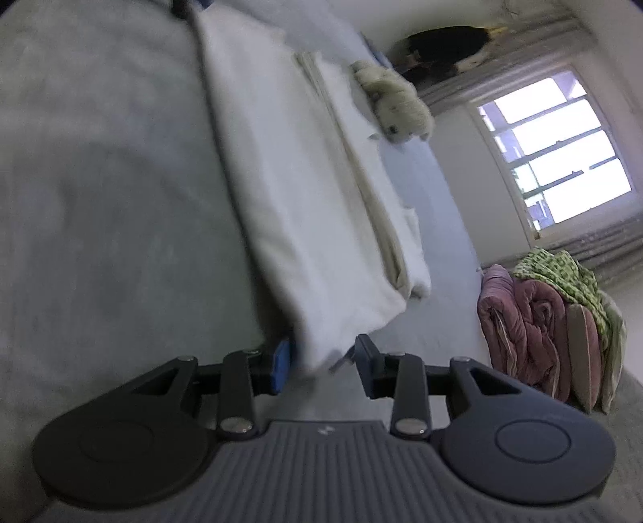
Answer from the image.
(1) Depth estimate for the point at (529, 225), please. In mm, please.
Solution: Somewhere near 2001 millimeters.
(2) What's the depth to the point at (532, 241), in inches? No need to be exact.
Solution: I'd estimate 78 inches.
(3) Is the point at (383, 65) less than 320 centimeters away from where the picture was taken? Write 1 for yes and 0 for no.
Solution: 1
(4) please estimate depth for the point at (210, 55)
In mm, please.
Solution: It's 175 millimeters away.
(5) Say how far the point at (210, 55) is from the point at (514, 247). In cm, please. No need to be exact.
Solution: Roughly 249 centimeters in a straight line.
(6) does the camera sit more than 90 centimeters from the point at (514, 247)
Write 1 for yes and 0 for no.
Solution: 1
